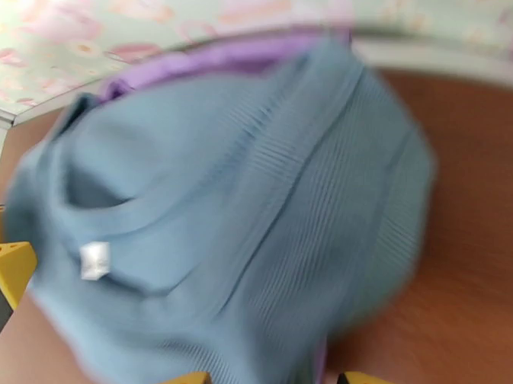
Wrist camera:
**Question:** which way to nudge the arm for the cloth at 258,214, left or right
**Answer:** Left

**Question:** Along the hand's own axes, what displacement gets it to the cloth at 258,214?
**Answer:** Left by 1.1 cm, up by 3.5 cm and forward by 4.1 cm

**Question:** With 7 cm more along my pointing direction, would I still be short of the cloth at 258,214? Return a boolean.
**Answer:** False

